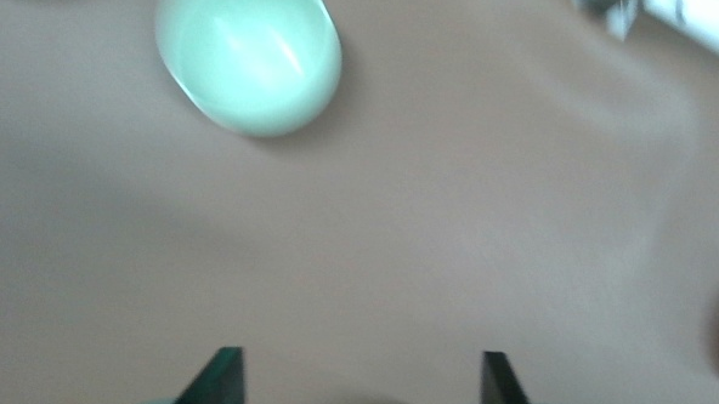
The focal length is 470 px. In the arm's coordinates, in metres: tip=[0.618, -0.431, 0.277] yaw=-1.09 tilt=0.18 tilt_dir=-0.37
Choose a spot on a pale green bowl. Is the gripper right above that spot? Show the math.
Pale green bowl: pixel (247, 35)
Spot straight below the gripper: (342, 279)
Offset right in the image ≈ -0.083 m
Offset up in the image ≈ 0.224 m
Image right, in the arm's axes = (cos(yaw), sin(yaw)) = (cos(-1.09), sin(-1.09)) = (0.462, -0.887)
Image up, in the arm's axes = (-sin(yaw), cos(yaw)) = (0.887, 0.462)
Move = offset right · image right + offset up · image up = -0.083 · (0.462, -0.887) + 0.224 · (0.887, 0.462) = (0.160, 0.177) m
Goal = tip + move = (0.618, -0.431) + (0.160, 0.177) = (0.778, -0.254) m
Distance to move = √(0.160² + 0.177²) = 0.239 m
Lined up (within 0.02 m)? 0.239 ≥ 0.02, so no
